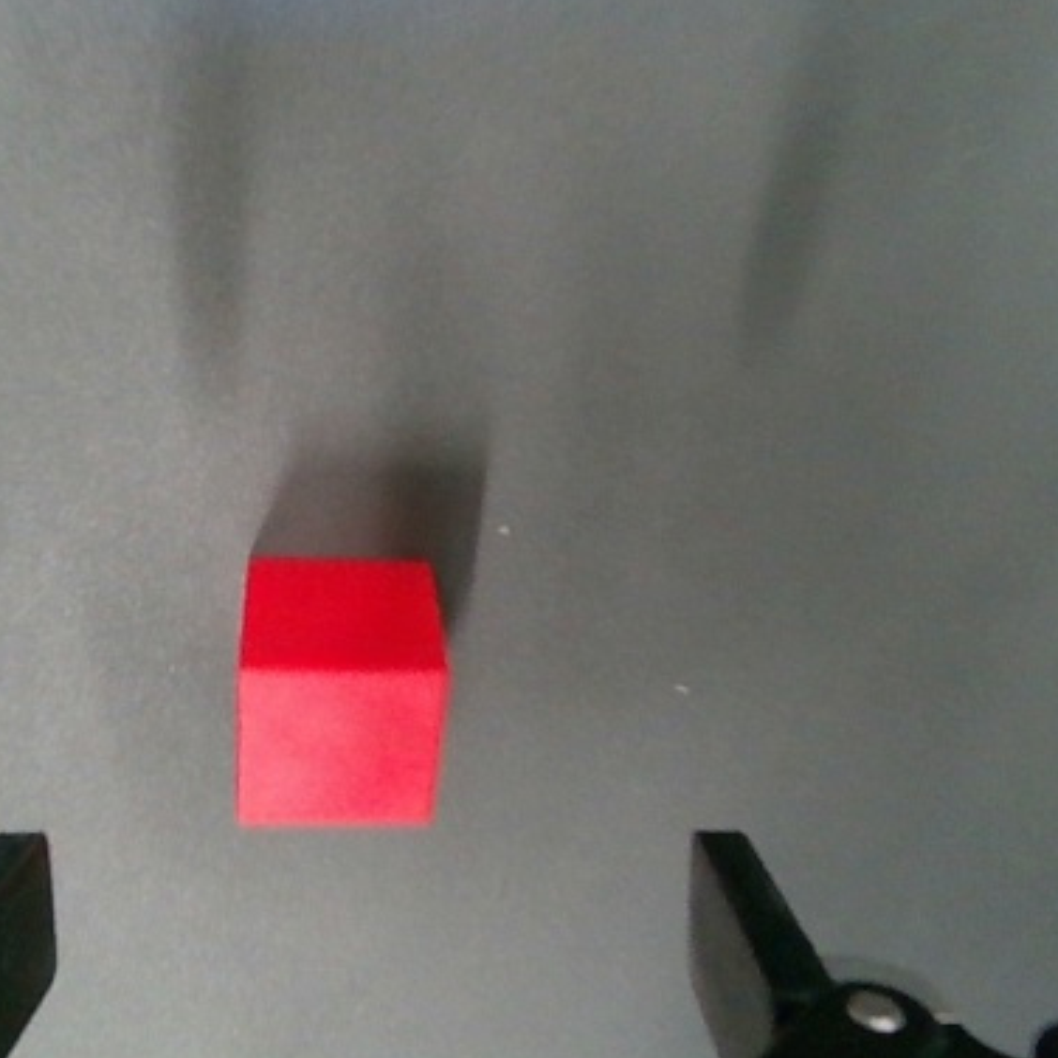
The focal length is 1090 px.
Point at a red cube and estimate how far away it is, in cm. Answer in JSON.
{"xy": [341, 645], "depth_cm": 17.9}
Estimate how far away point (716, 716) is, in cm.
22.6
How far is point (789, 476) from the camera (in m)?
0.200
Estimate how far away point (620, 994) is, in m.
0.266
